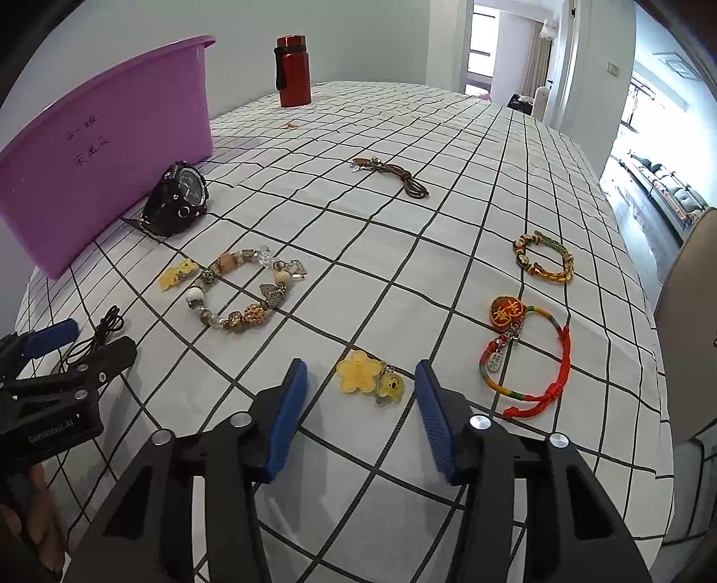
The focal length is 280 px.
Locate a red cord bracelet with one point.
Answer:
(528,354)

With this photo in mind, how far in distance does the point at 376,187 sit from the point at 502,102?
5.624 metres

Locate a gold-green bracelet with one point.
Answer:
(544,257)

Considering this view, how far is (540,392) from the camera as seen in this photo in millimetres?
118

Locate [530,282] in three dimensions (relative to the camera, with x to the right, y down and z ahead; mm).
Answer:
(119, -16, 165)

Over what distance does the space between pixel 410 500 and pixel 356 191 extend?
227 millimetres

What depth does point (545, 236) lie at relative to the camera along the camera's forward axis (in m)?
0.194

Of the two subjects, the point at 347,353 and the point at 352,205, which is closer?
the point at 347,353

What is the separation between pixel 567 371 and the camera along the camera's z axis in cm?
12.0

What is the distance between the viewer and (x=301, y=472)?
9.9 cm

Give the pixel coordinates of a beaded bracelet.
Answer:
(244, 287)

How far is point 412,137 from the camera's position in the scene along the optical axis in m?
0.330

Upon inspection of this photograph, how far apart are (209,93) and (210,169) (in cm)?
46.3

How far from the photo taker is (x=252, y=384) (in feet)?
0.404

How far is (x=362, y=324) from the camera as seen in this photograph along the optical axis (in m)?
0.145

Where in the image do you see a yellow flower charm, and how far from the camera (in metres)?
(370, 379), 0.124 metres

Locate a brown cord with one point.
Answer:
(391, 172)

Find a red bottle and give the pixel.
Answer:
(294,71)

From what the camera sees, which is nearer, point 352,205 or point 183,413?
point 183,413

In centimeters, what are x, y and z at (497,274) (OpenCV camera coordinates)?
(9.3, -2.1, 16.8)

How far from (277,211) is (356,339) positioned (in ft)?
0.445

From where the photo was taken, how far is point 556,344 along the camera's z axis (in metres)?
0.135

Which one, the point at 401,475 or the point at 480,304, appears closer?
the point at 401,475
